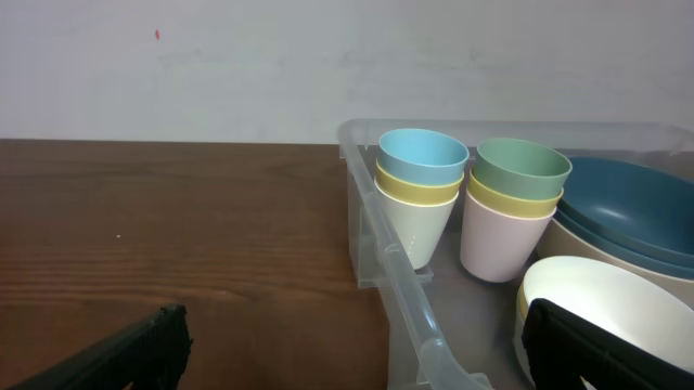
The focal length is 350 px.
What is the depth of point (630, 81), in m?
0.604
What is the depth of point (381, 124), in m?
0.337
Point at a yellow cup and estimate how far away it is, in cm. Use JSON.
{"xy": [512, 206], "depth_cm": 27.8}
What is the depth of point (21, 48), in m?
0.499
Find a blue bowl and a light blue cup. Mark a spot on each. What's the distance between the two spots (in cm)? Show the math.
Blue bowl: at (630, 202), depth ≈ 38.1 cm
Light blue cup: at (429, 167), depth ≈ 27.1 cm
Offset in the image plane ≈ 24.7 cm
Depth offset = 38.1 - 27.1 = 11.0 cm
Total distance = √(offset in the image plane² + depth offset²) = √(24.7² + 11.0²) = 27.0 cm
